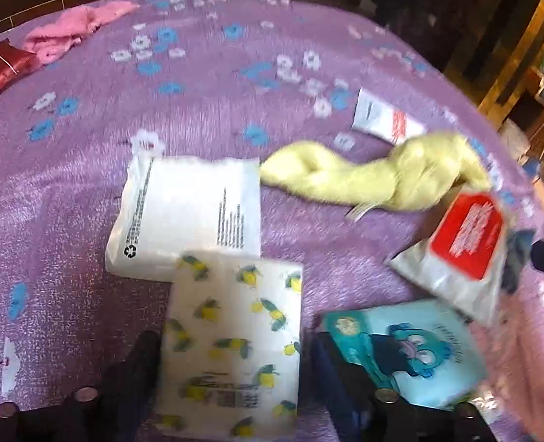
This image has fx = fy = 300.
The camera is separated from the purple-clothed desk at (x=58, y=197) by 13.7 centimetres.
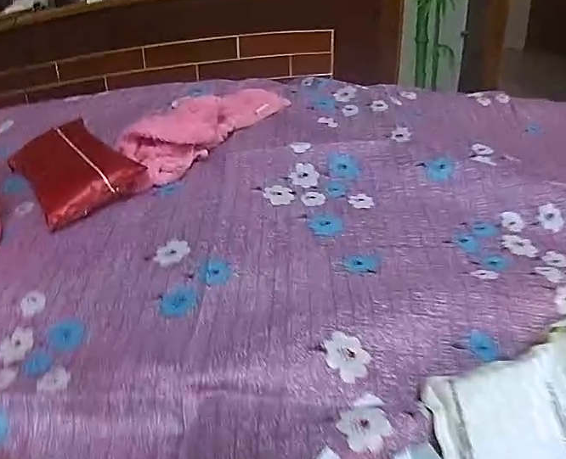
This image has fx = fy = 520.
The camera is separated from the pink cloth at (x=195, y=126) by 42.6 centimetres.
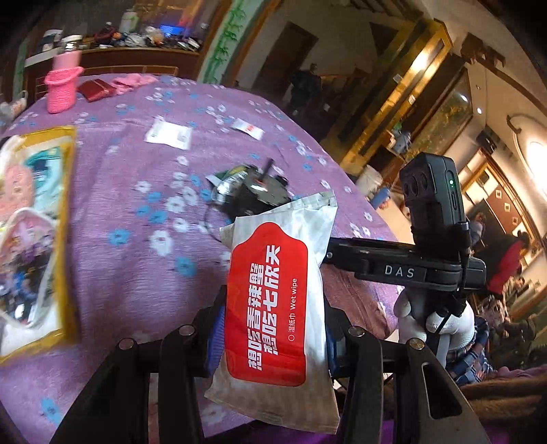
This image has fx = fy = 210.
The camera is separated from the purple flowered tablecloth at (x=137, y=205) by 19.9 centimetres.
